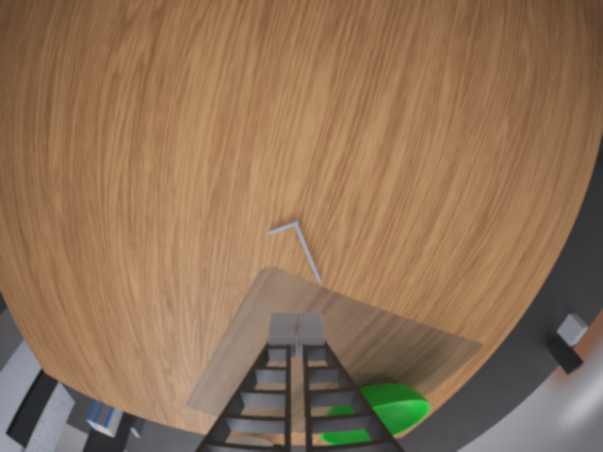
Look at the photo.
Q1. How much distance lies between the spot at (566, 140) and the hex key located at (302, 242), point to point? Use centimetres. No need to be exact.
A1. 28 centimetres or so.

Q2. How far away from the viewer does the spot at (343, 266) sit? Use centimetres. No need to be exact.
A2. Maybe 19 centimetres.

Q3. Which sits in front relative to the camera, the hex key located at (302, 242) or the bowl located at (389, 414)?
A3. The hex key, it seems.

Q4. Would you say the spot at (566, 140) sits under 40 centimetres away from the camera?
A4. Yes.

